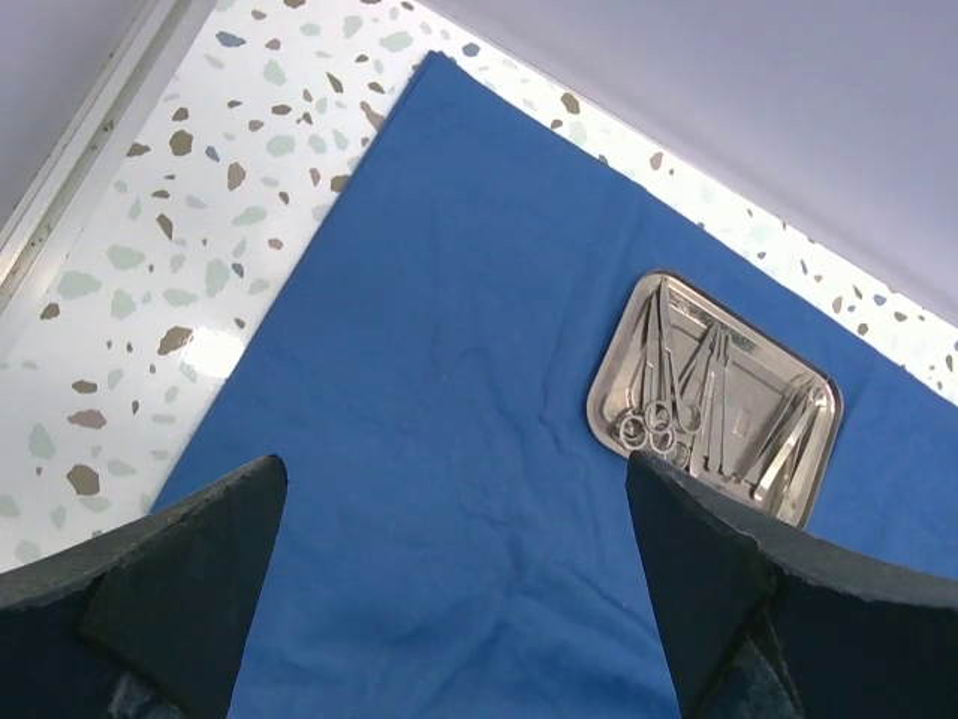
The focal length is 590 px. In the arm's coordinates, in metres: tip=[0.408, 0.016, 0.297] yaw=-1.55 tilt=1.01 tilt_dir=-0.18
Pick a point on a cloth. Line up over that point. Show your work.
Cloth: at (457, 568)
Spot straight below the gripper: (352, 451)
Offset right in the picture ≈ 0.076 m
Offset up in the picture ≈ -0.084 m
Picture right, in the arm's axes = (cos(yaw), sin(yaw)) = (cos(-1.55), sin(-1.55)) = (0.021, -1.000)
Picture up, in the arm's axes = (-sin(yaw), cos(yaw)) = (1.000, 0.021)
Move = offset right * picture right + offset up * picture up = 0.076 * (0.021, -1.000) + (-0.084) * (1.000, 0.021) = (-0.082, -0.078) m
Target = tip + move = (0.408, 0.016) + (-0.082, -0.078) = (0.326, -0.062) m
Length of the move = sqrt((-0.082)^2 + (-0.078)^2) = 0.113 m
Lined up before moving (within 0.02 m)? 0.113 >= 0.02, so no
